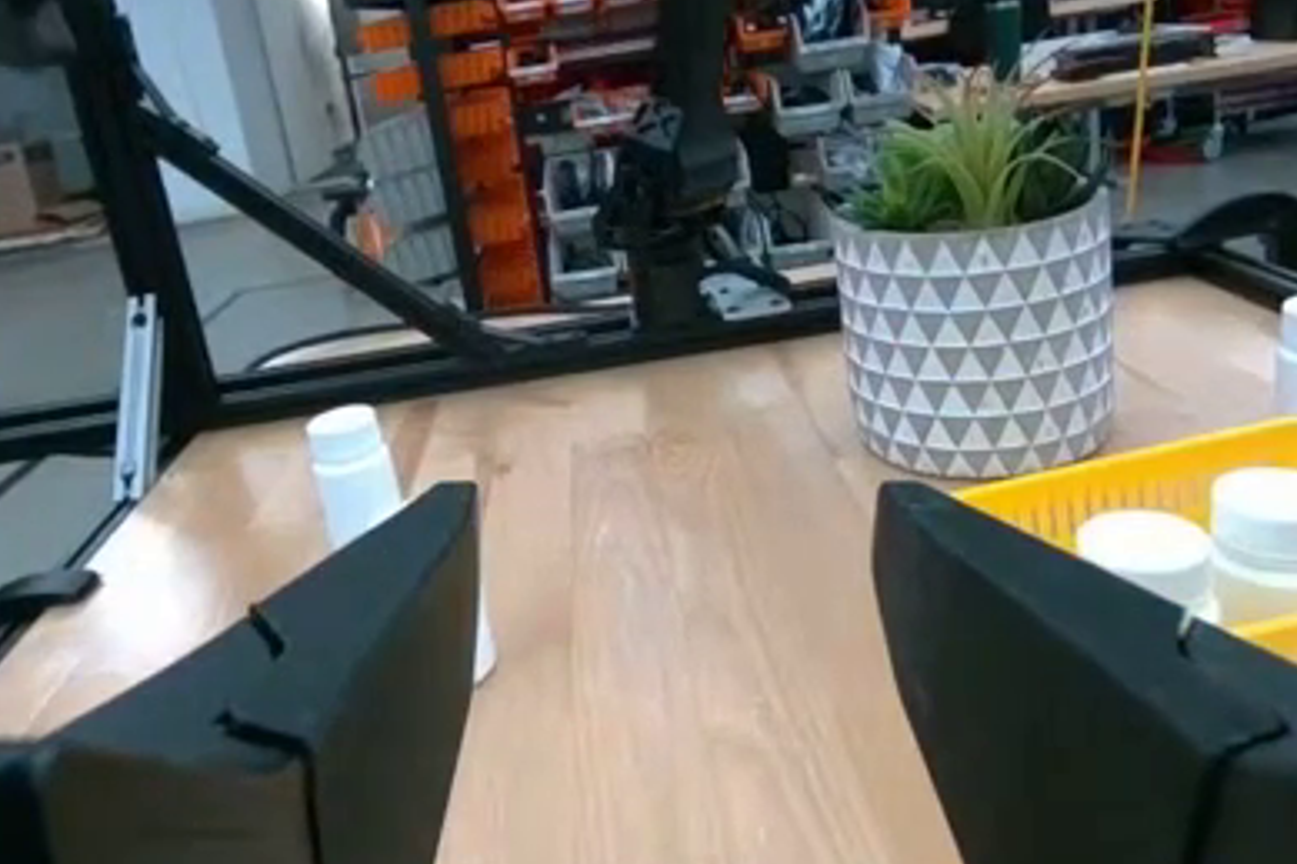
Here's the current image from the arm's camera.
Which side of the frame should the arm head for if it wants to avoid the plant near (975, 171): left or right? left
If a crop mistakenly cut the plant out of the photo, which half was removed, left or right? right
